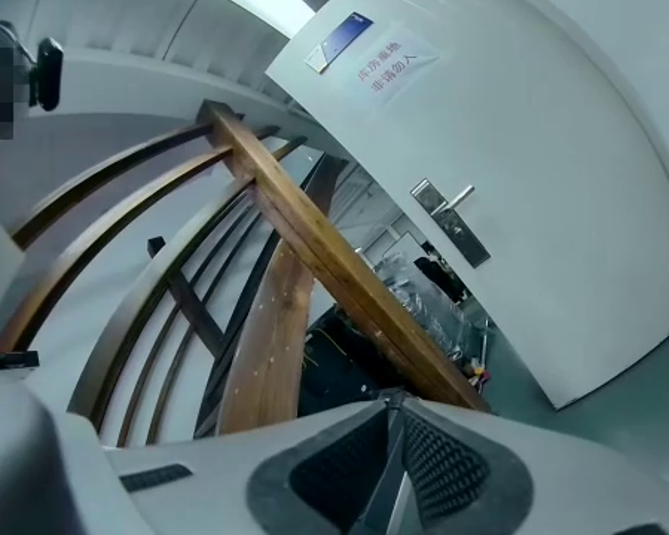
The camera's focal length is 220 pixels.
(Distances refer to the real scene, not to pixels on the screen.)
Quick check: how far is pixel (411, 131) from pixel (364, 265)? A rough figure will do. Answer: 56 centimetres
Would pixel (494, 134) be farther from the viewpoint than pixel (411, 131)? (Y/N) Answer: N
Who is nearer to the camera, pixel (558, 138) or pixel (364, 265)? Answer: pixel (558, 138)
How far from the camera would you say pixel (595, 308) is? A rough figure will do. Answer: 45 centimetres
What's the range from the camera to pixel (467, 237)? A rough figure will do. Answer: 65 centimetres
So how far away from us is pixel (497, 170) in this picture? A rough figure will do. Answer: 57 centimetres
Pixel (494, 134) and pixel (497, 170): distance? A rough figure will do. Answer: 12 centimetres
